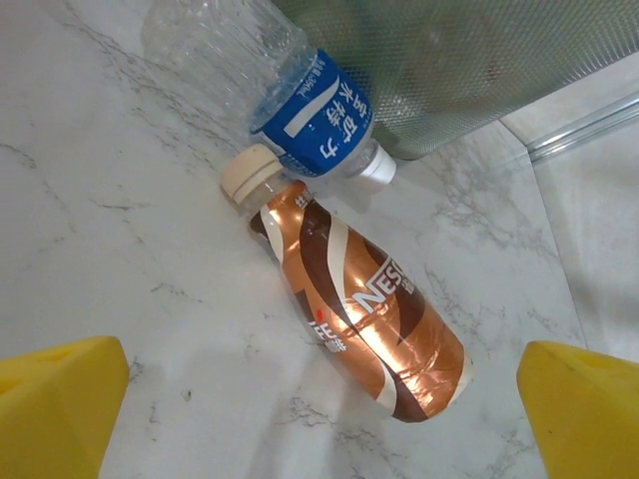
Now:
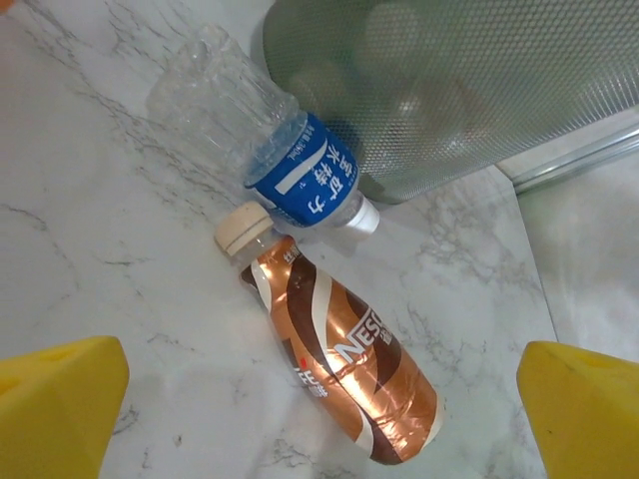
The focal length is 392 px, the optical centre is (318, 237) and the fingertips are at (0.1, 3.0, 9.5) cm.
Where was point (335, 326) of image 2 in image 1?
[353, 275]
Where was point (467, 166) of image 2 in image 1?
[487, 113]
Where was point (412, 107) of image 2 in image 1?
[429, 44]
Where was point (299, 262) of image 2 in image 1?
[311, 208]
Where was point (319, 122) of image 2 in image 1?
[329, 58]
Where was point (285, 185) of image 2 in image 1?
[294, 126]
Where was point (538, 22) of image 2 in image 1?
out of view
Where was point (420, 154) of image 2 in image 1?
[438, 97]
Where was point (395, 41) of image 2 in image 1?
out of view
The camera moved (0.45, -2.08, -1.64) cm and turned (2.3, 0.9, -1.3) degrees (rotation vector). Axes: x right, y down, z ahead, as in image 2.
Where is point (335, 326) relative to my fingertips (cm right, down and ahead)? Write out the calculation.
Same point in image 1: (353, 275)
Lens distortion: small
Without the rotation = (353, 275) rotated by (-2.3, -0.9, 1.3) degrees = (346, 292)
Parallax in y = 292 - 326 = -34 px
Pixels from centre = 292 - 237 = 55 px
Depth = (focal length * move down - pixels from centre * move ahead) / parallax = (392 * (-2.08) - 55 * (-1.64)) / (-34) = (-815.36 - (-90.2)) / (-34) = -725.16 / (-34) = 21.3 cm
Right of the camera = (x - centre x) * depth / focal length = (335 - 318) * 21.3 / 392 = 0.9 cm
Down from the camera = (y - centre y) * depth / focal length = (326 - 237) * 21.3 / 392 = 4.8 cm
Offset = (right, down, depth) - fingertips = (0.9, 4.8, 21.3) - (0.1, 3.0, 9.5) = (0.8, 1.8, 11.8) cm
Between the fingers? no
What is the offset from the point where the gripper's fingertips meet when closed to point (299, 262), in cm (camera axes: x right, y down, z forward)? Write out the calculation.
Same point in image 1: (311, 208)
Lens distortion: small
Without the rotation = (311, 208) rotated by (-2.3, -0.9, 1.3) degrees = (305, 224)
Parallax in y = 224 - 262 = -38 px
Pixels from centre = 224 - 237 = -13 px
Depth = (focal length * move down - pixels from centre * move ahead) / parallax = (392 * (-2.08) - (-13) * (-1.64)) / (-38) = (-815.36 - 21.32) / (-38) = -836.68 / (-38) = 22.0 cm
Right of the camera = (x - centre x) * depth / focal length = (299 - 318) * 22.0 / 392 = -1.1 cm
Down from the camera = (y - centre y) * depth / focal length = (262 - 237) * 22.0 / 392 = 1.4 cm
Offset = (right, down, depth) - fingertips = (-1.1, 1.4, 22.0) - (0.1, 3.0, 9.5) = (-1.2, -1.6, 12.5) cm
Between the fingers? no
